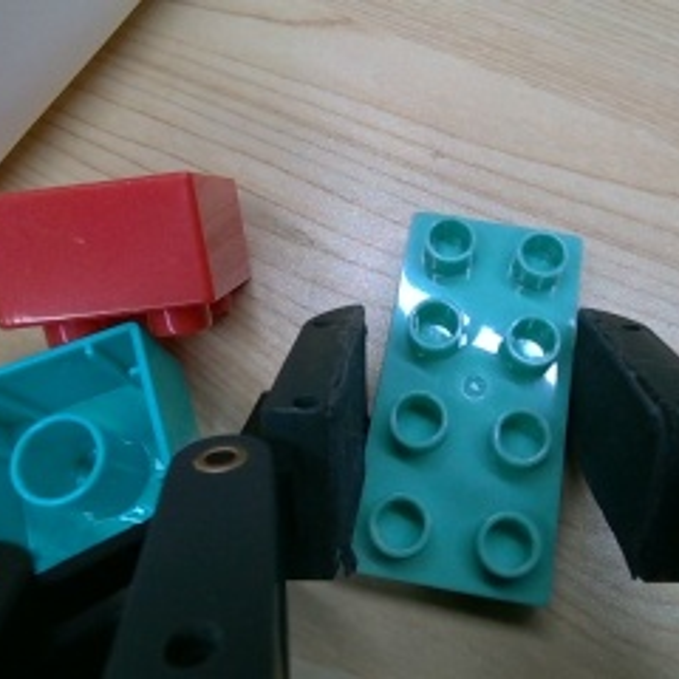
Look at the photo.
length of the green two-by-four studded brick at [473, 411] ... 6 centimeters.
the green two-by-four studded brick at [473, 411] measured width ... 3 centimeters.
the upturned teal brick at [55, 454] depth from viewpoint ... 9 centimeters.
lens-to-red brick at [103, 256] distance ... 9 centimeters.
